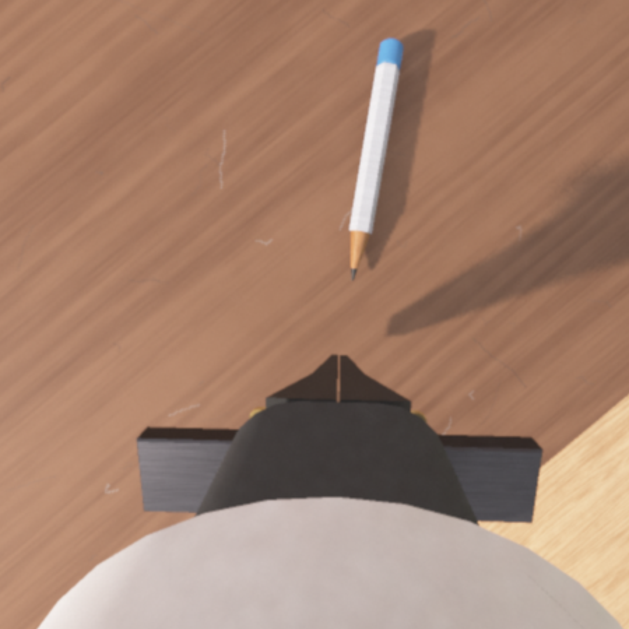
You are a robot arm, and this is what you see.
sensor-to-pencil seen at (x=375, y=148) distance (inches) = 5.9
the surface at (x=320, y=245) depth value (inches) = 6.5
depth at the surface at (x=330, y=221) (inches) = 6.4
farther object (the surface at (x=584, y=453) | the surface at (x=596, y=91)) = surface at (x=584, y=453)
